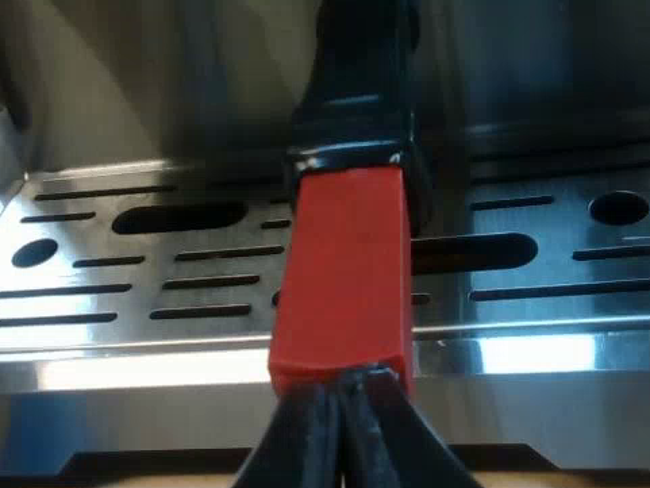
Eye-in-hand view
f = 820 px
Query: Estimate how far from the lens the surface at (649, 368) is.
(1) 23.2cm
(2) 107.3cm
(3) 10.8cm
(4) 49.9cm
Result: (1) 23.2cm
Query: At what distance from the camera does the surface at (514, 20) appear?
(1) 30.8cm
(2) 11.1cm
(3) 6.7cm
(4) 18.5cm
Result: (1) 30.8cm
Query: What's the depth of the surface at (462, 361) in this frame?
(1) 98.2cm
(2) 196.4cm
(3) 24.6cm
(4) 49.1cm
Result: (3) 24.6cm
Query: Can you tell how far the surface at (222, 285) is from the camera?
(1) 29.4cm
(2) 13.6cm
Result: (1) 29.4cm
